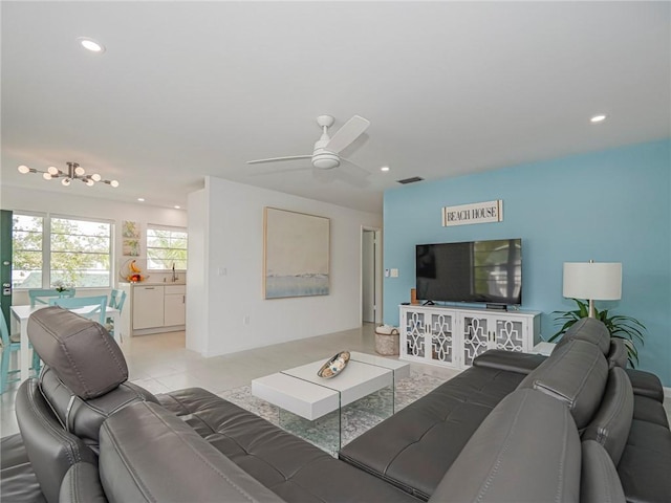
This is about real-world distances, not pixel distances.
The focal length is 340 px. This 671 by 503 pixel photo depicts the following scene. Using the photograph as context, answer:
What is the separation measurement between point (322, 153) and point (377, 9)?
3.71 feet

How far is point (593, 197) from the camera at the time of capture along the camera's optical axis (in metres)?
3.68

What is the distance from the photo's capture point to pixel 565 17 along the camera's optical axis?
5.69 feet

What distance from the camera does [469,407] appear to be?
74.2 inches

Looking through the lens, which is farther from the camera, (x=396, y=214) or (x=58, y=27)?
(x=396, y=214)

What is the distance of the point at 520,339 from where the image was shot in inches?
146

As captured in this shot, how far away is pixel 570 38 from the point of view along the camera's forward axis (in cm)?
188

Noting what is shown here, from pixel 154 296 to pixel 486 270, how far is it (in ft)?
18.4

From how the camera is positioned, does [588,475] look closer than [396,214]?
Yes

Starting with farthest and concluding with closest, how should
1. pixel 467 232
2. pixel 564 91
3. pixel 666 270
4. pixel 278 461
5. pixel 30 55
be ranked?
1. pixel 467 232
2. pixel 666 270
3. pixel 564 91
4. pixel 30 55
5. pixel 278 461

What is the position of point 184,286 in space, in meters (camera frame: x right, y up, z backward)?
(-2.97, -0.69, -6.66)

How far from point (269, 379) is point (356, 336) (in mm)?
3589

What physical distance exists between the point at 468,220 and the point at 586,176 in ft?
4.38

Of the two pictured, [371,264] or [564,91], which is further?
[371,264]

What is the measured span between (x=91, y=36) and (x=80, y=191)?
4762mm

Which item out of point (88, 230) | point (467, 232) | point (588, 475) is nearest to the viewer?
point (588, 475)

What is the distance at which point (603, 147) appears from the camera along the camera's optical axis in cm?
351

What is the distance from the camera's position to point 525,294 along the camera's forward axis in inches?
161

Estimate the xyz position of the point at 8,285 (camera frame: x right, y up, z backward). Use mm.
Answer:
(-5035, -525, -5238)

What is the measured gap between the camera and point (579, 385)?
3.78ft

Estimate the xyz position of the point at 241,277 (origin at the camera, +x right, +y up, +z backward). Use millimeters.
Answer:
(-1386, -379, -5020)

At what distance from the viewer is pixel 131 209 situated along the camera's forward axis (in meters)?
6.51

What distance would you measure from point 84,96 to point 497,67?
293 cm
